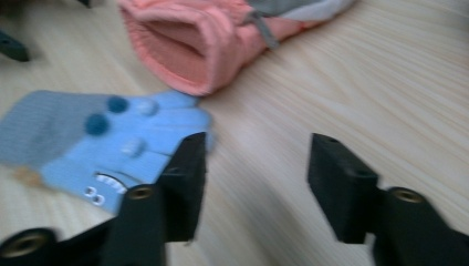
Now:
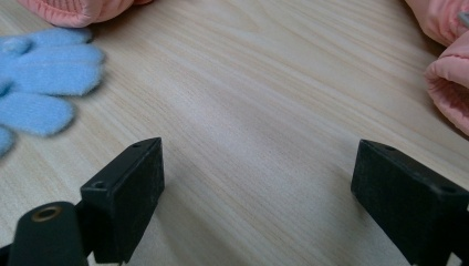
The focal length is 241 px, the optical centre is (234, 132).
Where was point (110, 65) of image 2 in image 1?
[216, 129]
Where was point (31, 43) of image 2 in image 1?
[156, 106]
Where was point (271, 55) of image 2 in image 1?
[361, 130]
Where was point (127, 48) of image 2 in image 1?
[230, 111]
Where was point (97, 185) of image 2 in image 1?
on the gripper
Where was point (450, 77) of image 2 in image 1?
out of view
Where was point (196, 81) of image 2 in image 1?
[292, 152]
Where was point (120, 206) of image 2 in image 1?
on the gripper
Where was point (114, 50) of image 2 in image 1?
[218, 112]
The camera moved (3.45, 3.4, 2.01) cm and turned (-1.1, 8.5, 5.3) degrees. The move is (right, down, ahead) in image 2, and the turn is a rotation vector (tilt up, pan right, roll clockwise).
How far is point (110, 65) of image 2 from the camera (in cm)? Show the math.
Same point in image 1: (216, 129)
Lens distortion: small
With the camera's turn undone = (216, 129) rotated by (1.1, -8.5, -5.3) degrees = (179, 128)
Disparity in x = 179 − 110 = 69 px
Pixels from centre = 179 − 234 = -55 px
Depth = (focal length × move right − pixels from centre × move ahead) / disparity = (241 × 3.45 − (-55) × 2.01) / 69 = (831.45 − (-110.55)) / 69 = 942 / 69 = 13.7 cm
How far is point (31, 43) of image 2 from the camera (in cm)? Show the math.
Same point in image 1: (156, 106)
Lens distortion: small
With the camera's turn undone = (156, 106) rotated by (1.1, -8.5, -5.3) degrees = (112, 109)
Disparity in x = 112 − 31 = 81 px
Pixels from centre = 112 − 234 = -122 px
Depth = (focal length × move right − pixels from centre × move ahead) / disparity = (241 × 3.45 − (-122) × 2.01) / 81 = (831.45 − (-245.22)) / 81 = 1076.67 / 81 = 13.3 cm
